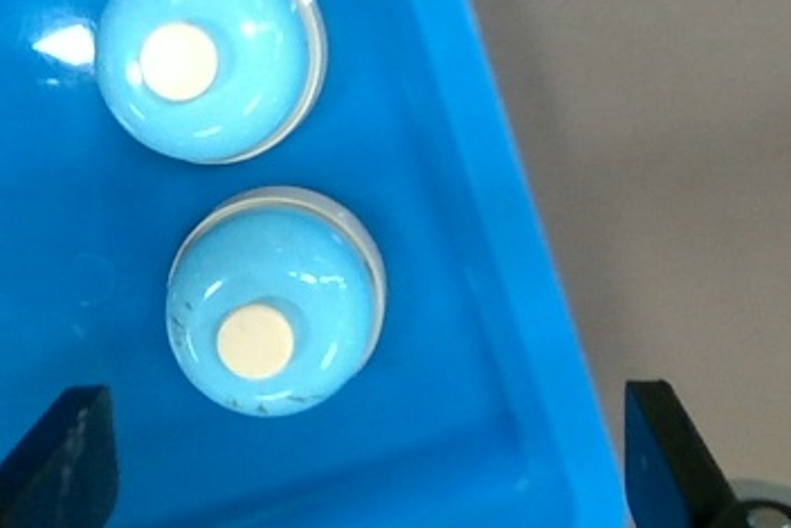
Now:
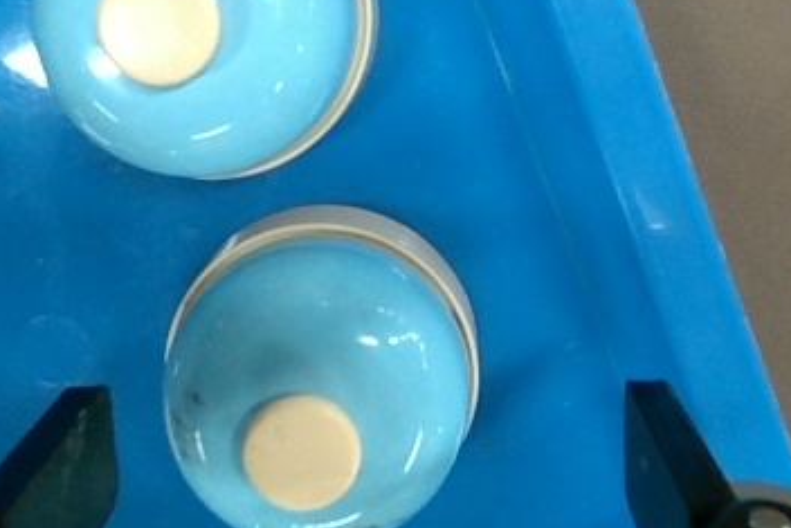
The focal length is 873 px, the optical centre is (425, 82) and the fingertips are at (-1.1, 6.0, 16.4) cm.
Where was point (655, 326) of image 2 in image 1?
[499, 284]
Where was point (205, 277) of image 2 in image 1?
[198, 229]
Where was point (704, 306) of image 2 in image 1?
[532, 274]
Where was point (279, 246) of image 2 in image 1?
[249, 211]
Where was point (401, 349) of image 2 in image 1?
[328, 285]
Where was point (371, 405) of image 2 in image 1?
[304, 316]
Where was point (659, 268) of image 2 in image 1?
[501, 246]
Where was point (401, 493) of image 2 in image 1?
[322, 376]
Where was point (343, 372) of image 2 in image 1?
[287, 294]
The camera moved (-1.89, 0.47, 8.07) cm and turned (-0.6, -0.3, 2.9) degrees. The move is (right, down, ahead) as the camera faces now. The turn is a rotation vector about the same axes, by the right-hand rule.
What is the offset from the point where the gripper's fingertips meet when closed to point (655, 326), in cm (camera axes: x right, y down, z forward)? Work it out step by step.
Same point in image 1: (499, 284)
Lens distortion: small
With the camera's turn undone = (499, 284) rotated by (0.6, 0.3, -2.9) degrees = (513, 270)
Shift in x = 513 − 655 = -142 px
Pixels from centre = 513 − 425 = 88 px
Depth = (focal length × move right − pixels from centre × move ahead) ÷ shift = (873 × (-1.89) − 88 × 8.07) ÷ (-142) = (-1649.97 − 710.16) ÷ (-142) = -2360.13 ÷ (-142) = 16.6 cm
Right of the camera = (x − centre x) × depth ÷ focal length = (655 − 425) × 16.6 ÷ 873 = 4.4 cm
Down from the camera = (y − centre y) × depth ÷ focal length = (326 − 82) × 16.6 ÷ 873 = 4.6 cm
From the fingertips = (right, down, depth) − fingertips = (4.4, 4.6, 16.6) − (-1.1, 6.0, 16.4) = (5.5, -1.4, 0.2) cm
Would closing now pinch that exact spot? no
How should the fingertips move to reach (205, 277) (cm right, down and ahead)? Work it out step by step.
Same point in image 1: (198, 229)
Lens distortion: small
With the camera's turn undone = (198, 229) rotated by (0.6, 0.3, -2.9) degrees = (211, 231)
Shift in y = 231 − 277 = -46 px
Pixels from centre = 231 − 82 = 149 px
Depth = (focal length × move down − pixels from centre × move ahead) ÷ shift = (873 × 0.47 − 149 × 8.07) ÷ (-46) = (410.31 − 1202.43) ÷ (-46) = -792.12 ÷ (-46) = 17.2 cm
Right of the camera = (x − centre x) × depth ÷ focal length = (205 − 425) × 17.2 ÷ 873 = -4.3 cm
Down from the camera = (y − centre y) × depth ÷ focal length = (277 − 82) × 17.2 ÷ 873 = 3.8 cm
From the fingertips = (right, down, depth) − fingertips = (-4.3, 3.8, 17.2) − (-1.1, 6.0, 16.4) = (-3.2, -2.2, 0.8) cm
Would closing now pinch that exact spot? no
